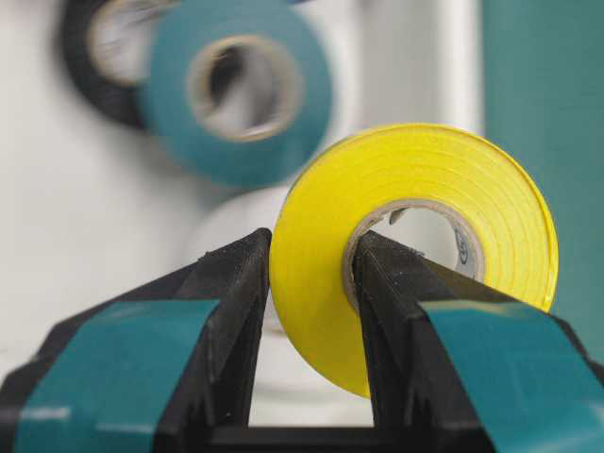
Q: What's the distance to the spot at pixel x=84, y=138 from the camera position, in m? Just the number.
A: 0.247
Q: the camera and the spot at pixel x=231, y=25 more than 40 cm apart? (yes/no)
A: No
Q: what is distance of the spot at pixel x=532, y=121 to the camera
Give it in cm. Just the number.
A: 22.8
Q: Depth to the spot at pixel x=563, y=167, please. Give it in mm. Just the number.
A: 226
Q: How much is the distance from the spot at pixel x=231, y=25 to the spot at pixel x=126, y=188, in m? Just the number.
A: 0.081
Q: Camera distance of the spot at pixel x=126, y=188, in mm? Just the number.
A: 244
